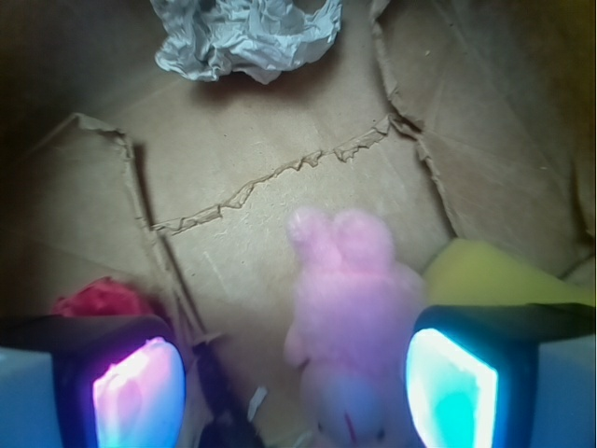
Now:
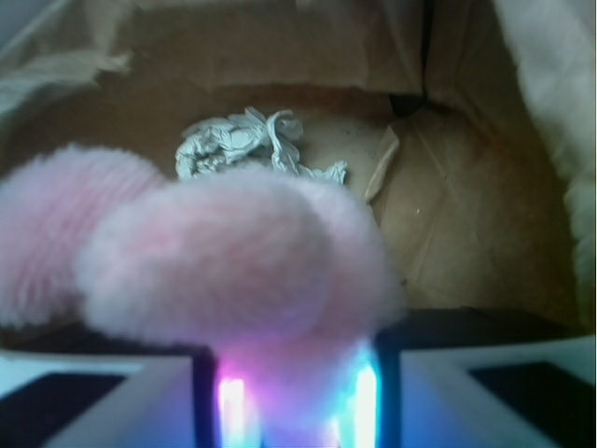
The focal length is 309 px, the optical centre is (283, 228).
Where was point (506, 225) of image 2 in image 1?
[522, 67]
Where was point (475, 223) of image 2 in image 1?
[488, 69]
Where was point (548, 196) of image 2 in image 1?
[561, 25]
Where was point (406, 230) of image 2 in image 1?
[416, 74]
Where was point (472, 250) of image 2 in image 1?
[489, 98]
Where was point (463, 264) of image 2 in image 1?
[481, 113]
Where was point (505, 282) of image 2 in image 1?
[528, 130]
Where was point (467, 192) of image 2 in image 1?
[477, 36]
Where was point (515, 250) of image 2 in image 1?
[534, 94]
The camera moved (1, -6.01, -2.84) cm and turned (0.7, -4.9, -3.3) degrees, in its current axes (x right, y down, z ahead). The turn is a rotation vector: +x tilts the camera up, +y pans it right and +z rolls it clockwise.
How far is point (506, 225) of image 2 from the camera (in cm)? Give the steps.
In image 1: (522, 67)
Lens distortion: too large to triangulate
Depth by eye ≈ 14.1 cm
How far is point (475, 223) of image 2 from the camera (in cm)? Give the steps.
In image 1: (488, 69)
Lens distortion: too large to triangulate
Depth by eye ≈ 14.7 cm
